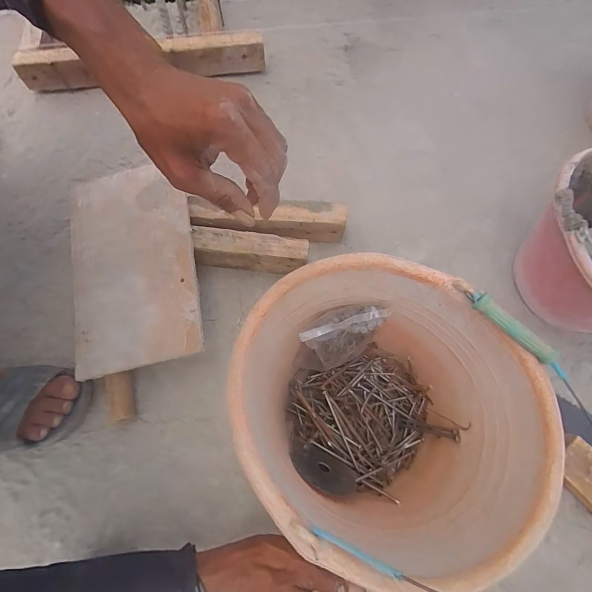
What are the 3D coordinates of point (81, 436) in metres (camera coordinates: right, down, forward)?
(-0.291, 0.191, 0.475)

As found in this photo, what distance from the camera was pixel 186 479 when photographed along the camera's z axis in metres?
0.469

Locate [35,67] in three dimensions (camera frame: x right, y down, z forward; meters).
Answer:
(-0.500, -0.439, 0.672)

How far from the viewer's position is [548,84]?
2.596 feet

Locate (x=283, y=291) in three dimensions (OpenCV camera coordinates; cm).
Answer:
(-1.2, -0.4, 34.5)

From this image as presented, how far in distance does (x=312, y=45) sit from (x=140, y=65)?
0.723 meters

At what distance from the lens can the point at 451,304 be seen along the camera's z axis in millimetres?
359

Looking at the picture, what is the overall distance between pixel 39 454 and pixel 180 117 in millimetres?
482

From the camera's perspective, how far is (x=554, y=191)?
453 millimetres

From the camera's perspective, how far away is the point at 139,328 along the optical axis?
0.474 metres

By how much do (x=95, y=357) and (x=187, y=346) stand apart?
0.128 metres

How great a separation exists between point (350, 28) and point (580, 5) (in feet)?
1.923

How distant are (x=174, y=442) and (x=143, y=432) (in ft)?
0.144

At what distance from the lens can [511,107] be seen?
31.54 inches

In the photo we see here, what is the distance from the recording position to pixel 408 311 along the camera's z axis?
0.399m

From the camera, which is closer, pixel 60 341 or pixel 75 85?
pixel 60 341

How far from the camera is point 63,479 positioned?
45.7cm

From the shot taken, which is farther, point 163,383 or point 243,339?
point 163,383

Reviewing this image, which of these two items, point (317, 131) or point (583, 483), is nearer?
point (583, 483)

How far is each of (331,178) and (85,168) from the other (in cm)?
45.8

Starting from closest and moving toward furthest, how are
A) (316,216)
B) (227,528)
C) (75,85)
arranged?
(227,528) < (316,216) < (75,85)

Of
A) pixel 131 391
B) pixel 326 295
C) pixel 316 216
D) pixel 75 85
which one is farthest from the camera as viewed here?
pixel 75 85

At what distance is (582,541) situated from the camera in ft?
1.463
